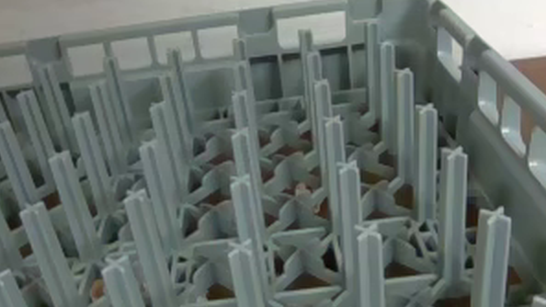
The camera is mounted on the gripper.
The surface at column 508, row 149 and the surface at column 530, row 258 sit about 6.6 centimeters from each other.
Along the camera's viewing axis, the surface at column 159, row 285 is 31.9 centimeters out.
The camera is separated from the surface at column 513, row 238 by 34.7 centimeters.
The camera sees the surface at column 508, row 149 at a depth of 35.3 centimeters.
